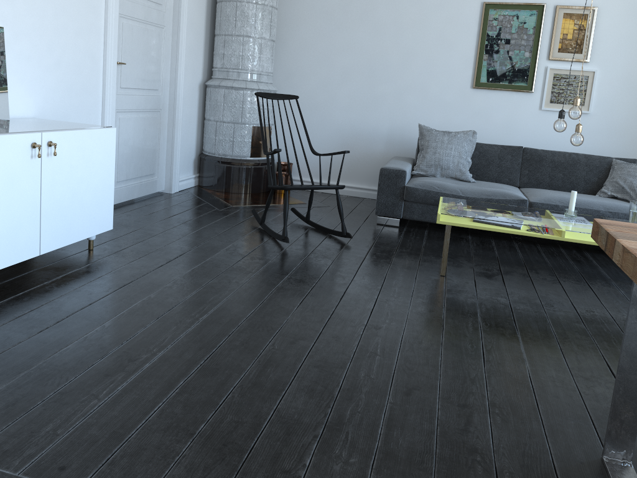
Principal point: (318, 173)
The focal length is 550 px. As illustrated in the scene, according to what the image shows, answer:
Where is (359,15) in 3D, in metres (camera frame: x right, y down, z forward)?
(0.42, -1.59, 5.52)

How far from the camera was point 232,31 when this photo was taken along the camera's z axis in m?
5.21

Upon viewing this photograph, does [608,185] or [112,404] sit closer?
[112,404]

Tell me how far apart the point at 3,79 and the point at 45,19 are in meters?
0.52

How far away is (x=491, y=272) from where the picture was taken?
11.5ft

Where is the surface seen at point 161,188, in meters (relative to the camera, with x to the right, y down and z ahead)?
(-1.44, 0.14, 5.03)

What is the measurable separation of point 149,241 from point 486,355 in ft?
7.15

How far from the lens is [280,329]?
240cm

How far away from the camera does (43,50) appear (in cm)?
333

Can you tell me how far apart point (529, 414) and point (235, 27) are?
14.0 ft

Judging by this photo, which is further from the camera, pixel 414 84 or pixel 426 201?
pixel 414 84

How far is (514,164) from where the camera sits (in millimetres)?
4946

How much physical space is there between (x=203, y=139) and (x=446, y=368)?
13.1ft

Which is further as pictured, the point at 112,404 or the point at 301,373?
the point at 301,373

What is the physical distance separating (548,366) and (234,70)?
3880 mm

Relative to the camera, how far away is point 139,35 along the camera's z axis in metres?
4.39

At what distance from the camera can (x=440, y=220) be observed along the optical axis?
128 inches

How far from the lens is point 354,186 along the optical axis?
18.8 feet

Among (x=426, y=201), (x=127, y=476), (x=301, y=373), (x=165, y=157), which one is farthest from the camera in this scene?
(x=165, y=157)

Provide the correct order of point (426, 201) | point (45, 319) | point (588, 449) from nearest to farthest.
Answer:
point (588, 449)
point (45, 319)
point (426, 201)

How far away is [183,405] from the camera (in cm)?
177

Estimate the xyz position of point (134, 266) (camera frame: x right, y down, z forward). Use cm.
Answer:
(-102, 51, 303)

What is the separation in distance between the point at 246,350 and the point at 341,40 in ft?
13.2
